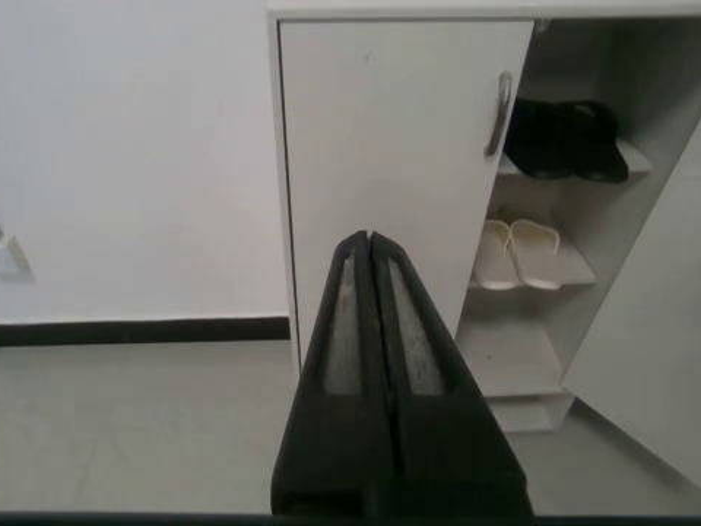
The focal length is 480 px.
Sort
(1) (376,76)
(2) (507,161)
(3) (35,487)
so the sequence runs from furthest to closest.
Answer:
(3) (35,487), (2) (507,161), (1) (376,76)

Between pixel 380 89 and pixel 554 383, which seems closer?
pixel 380 89

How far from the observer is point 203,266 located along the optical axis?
1028mm

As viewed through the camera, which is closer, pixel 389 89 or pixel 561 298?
pixel 389 89

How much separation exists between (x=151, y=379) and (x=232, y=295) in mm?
269

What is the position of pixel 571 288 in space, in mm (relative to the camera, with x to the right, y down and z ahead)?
(421, 49, 933)

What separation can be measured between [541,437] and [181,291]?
0.85m

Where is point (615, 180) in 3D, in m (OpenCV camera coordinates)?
(0.362, -0.113, 0.672)

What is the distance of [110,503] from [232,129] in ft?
2.35

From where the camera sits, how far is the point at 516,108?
2.496 feet

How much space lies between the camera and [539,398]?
41.85 inches

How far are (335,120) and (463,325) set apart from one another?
0.65m

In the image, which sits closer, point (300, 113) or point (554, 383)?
point (300, 113)

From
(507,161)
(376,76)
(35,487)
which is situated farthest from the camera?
(35,487)

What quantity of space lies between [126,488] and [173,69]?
2.578 ft

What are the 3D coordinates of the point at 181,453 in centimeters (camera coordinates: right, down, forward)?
(-34.9, 39.3, 96.8)

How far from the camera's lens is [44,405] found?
102.5 cm

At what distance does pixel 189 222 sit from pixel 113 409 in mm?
455

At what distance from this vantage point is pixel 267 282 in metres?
1.07

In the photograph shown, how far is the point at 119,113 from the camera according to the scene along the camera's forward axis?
2.637ft

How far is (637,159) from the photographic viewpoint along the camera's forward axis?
0.72m

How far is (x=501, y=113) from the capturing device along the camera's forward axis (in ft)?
1.78

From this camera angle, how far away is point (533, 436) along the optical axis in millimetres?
1042
